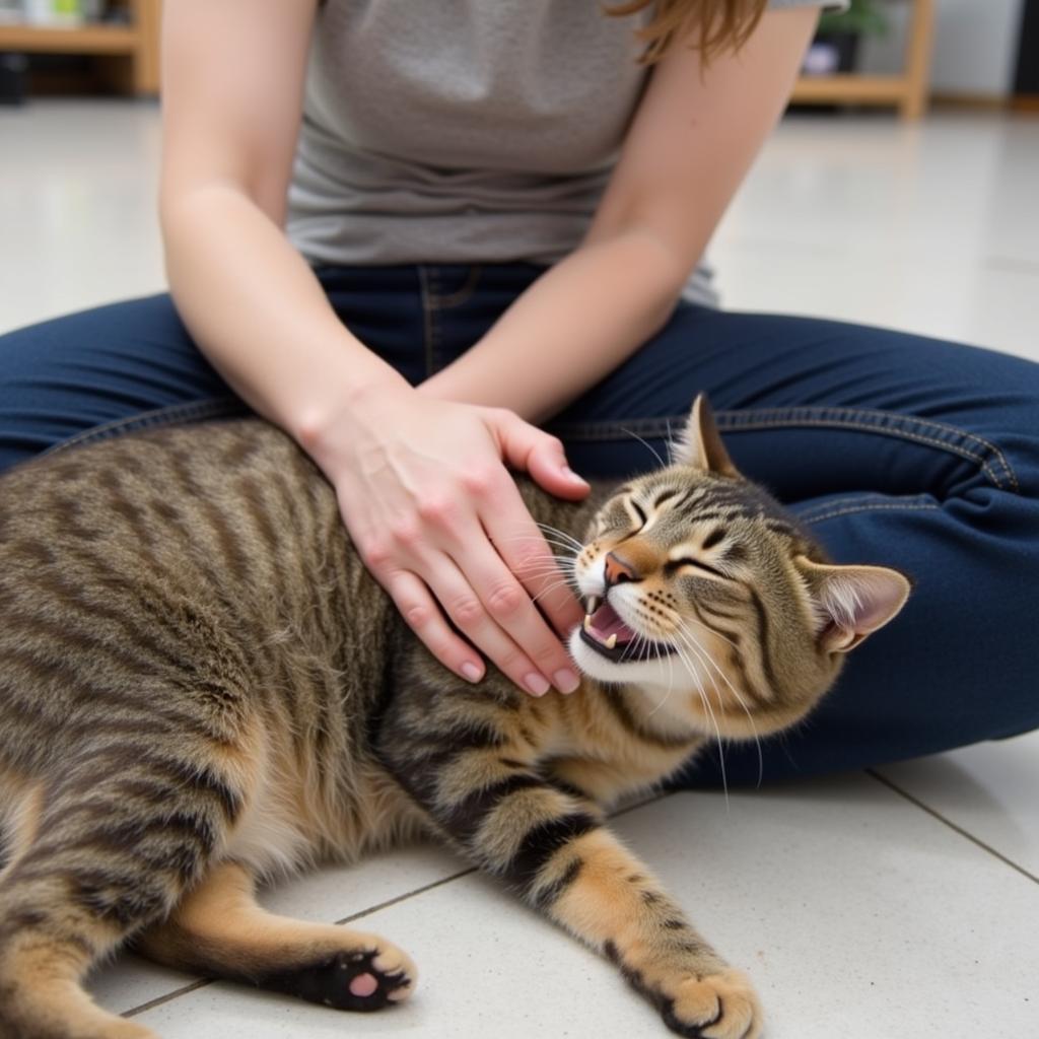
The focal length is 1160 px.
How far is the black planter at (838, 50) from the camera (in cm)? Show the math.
Opposite edges: (812, 47), (860, 47)
True size ≈ 31.5 cm
Size in the image = 860 - 812 = 48 px
Distance from the camera = focal length × true size / size in the image = 1160 × 31.5 / 48 = 761.2 cm
